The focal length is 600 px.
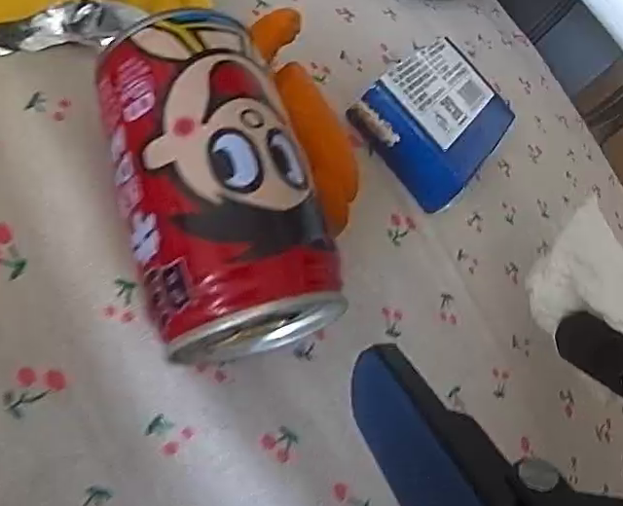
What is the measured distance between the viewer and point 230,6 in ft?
0.802

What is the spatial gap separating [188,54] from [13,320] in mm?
87

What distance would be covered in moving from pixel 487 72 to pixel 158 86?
27.4 centimetres

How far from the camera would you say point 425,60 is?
26.8cm

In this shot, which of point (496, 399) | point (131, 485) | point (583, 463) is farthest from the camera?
point (583, 463)

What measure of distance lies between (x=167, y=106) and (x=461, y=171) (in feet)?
0.459

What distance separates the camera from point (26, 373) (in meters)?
0.146

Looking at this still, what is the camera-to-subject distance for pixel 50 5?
0.167 metres

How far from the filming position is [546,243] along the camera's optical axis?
30.7 centimetres

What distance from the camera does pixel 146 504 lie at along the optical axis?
152 millimetres

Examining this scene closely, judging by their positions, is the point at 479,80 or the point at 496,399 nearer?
the point at 496,399

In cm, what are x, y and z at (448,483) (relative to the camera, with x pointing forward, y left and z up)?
(8.6, -2.3, -3.4)

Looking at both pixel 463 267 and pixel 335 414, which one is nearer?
pixel 335 414

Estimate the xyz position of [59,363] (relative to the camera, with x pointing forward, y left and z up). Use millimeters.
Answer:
(152, 67, -32)

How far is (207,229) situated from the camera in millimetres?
131

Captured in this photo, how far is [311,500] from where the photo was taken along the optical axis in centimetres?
16.8

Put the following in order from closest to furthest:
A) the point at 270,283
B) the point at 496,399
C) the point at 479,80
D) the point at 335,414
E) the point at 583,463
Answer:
the point at 270,283 → the point at 335,414 → the point at 496,399 → the point at 583,463 → the point at 479,80

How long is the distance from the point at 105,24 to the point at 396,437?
6.13 inches

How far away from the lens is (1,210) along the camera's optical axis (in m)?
0.157

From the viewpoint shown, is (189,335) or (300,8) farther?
(300,8)

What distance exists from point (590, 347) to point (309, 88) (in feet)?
0.459

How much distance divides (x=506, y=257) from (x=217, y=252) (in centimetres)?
18.8

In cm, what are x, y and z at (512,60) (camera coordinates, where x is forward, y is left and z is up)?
(39.4, -15.0, 12.6)
